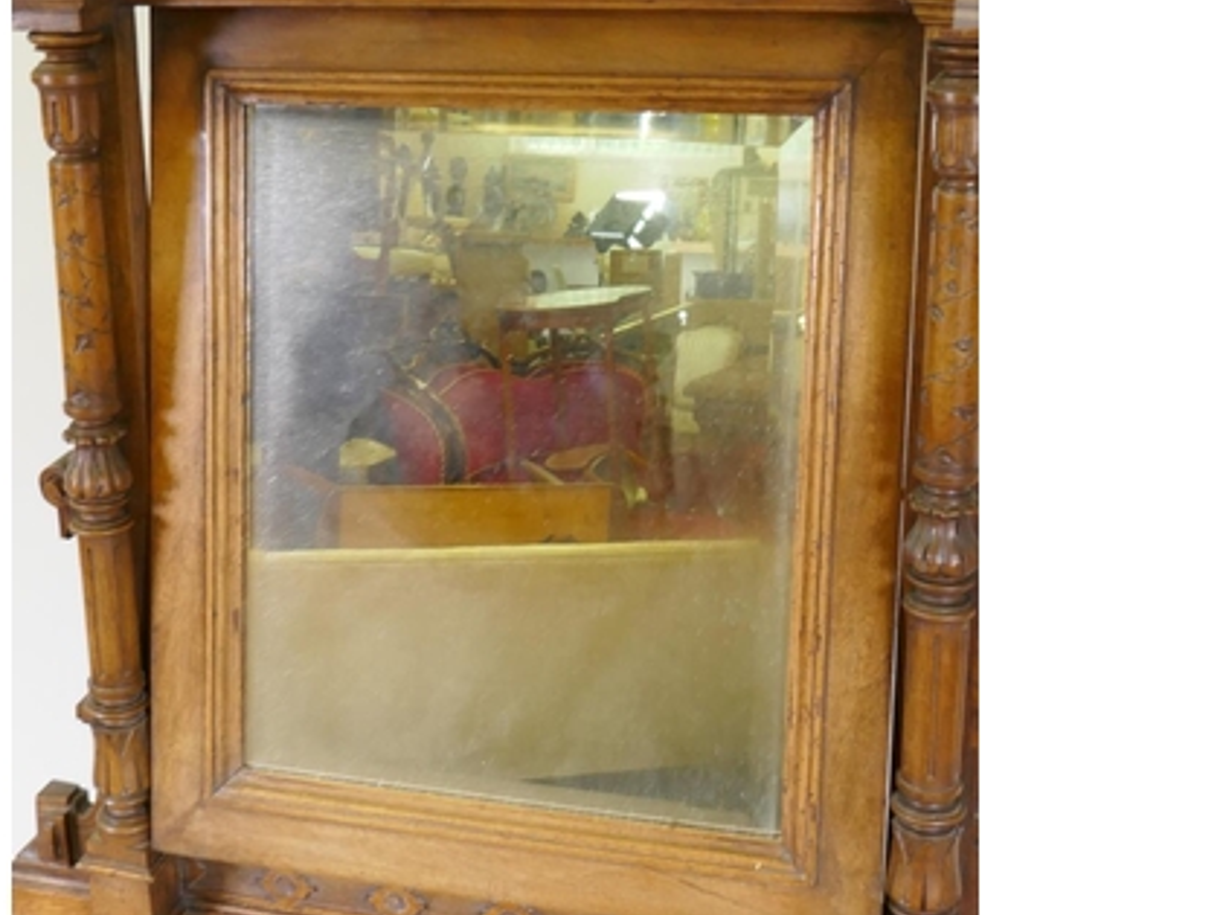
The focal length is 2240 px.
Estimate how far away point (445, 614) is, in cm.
174.9
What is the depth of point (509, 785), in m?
1.74
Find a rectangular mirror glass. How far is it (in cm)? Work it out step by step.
Pixel: (524, 451)
Edges: (512, 114), (547, 806)
Span in pixels = √((547 - 512)² + (806 - 114)²) = 693 px
Physical span ≈ 53.4 cm
Distance from the camera = focal length · physical span / span in pixels = 2240 · 53.4 / 693 = 172.6 cm
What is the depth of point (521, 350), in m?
1.73
